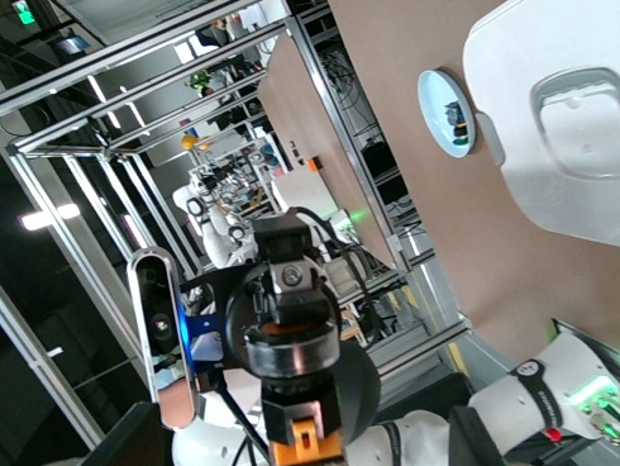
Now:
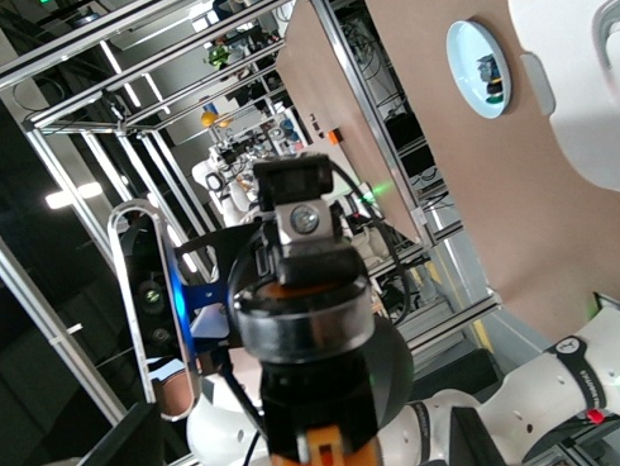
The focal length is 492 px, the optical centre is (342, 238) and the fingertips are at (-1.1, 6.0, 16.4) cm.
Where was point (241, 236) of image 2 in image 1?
[235, 276]
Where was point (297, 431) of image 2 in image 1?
[287, 423]
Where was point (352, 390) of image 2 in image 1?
[323, 396]
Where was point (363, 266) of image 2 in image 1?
[334, 307]
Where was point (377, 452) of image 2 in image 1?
[340, 440]
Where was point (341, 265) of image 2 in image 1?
[317, 311]
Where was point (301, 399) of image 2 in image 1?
[289, 402]
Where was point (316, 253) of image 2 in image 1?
[301, 302]
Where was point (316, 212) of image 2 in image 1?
[300, 270]
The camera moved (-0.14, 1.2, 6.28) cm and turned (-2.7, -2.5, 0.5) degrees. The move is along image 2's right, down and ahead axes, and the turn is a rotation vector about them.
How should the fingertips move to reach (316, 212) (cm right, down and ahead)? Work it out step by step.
Match in image 1: (300, 270)
Lens distortion: small
With the camera's turn undone = (300, 270) rotated by (2.7, 2.5, -0.5) degrees = (322, 247)
Shift in y = 247 - 212 = 35 px
Pixels from centre = 247 - 238 = 9 px
Depth = (focal length · move down - pixels from centre · move ahead) / shift = (492 · 1.2 - 9 · 6.28) / 35 = (590.4 - 56.52) / 35 = 533.88 / 35 = 15.3 cm
Right of the camera = (x - centre x) · depth / focal length = (316 - 342) · 15.3 / 492 = -0.8 cm
Down from the camera = (y - centre y) · depth / focal length = (212 - 238) · 15.3 / 492 = -0.8 cm
From the fingertips = (right, down, depth) - fingertips = (-0.8, -0.8, 15.3) - (-1.1, 6.0, 16.4) = (0.3, -6.8, -1.1) cm
Is that point where the fingertips would close? no
